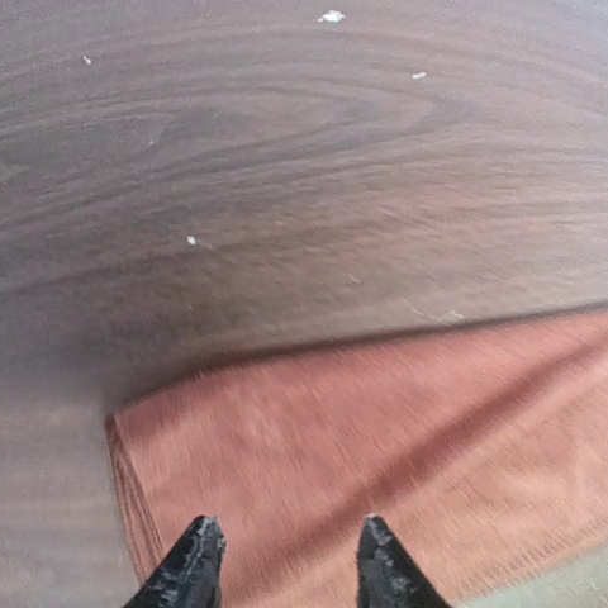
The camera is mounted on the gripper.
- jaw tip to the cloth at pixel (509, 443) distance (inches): 5.8
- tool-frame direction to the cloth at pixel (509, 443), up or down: down
